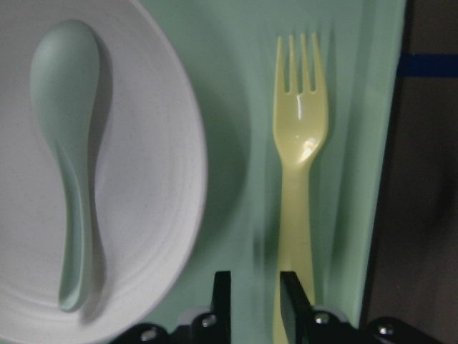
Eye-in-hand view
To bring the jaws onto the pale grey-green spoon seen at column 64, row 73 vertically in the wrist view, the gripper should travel 106 millimeters up.
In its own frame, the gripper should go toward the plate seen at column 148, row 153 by 55 millimeters to the left and 66 millimeters up.
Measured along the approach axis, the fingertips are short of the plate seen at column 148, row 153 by 20 millimeters.
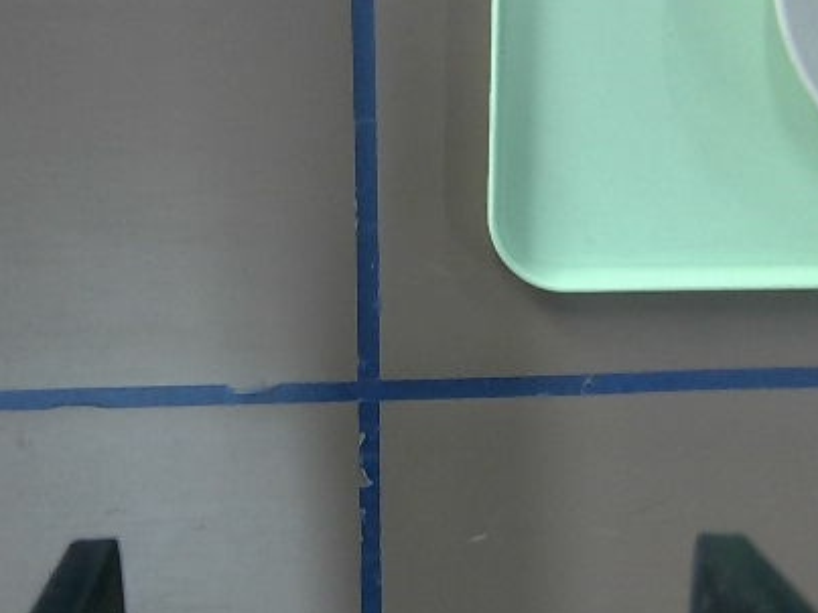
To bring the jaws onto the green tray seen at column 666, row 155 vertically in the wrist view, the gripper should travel 60 millimeters up.
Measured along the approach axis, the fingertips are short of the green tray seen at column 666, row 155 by 278 millimeters.
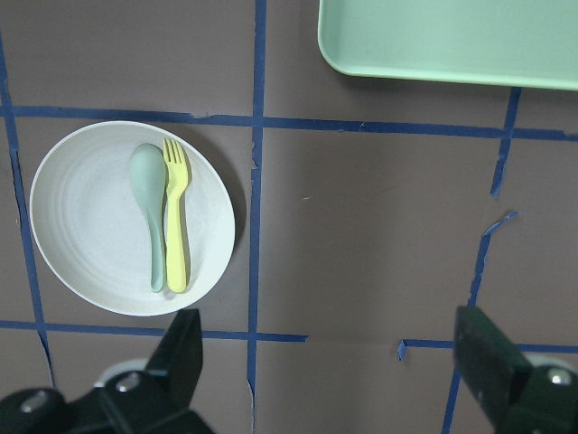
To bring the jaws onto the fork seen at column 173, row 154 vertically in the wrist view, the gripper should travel 45 millimeters up.
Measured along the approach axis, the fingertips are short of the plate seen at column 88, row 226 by 275 millimeters.
